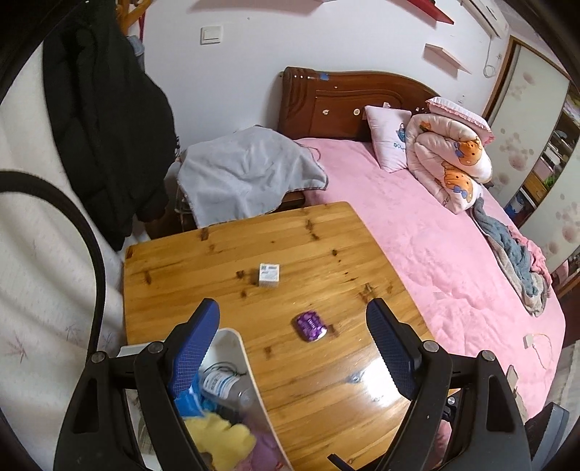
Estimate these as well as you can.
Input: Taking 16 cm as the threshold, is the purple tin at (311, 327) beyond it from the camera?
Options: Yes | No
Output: Yes
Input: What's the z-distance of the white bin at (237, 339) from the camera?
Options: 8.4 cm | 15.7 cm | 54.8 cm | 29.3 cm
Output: 29.3 cm
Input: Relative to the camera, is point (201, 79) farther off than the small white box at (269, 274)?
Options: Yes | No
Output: Yes
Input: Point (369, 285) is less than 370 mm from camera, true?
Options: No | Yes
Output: No
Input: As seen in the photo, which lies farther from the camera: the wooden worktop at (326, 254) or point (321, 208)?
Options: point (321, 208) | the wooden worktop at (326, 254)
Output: point (321, 208)
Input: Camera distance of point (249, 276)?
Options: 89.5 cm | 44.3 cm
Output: 44.3 cm
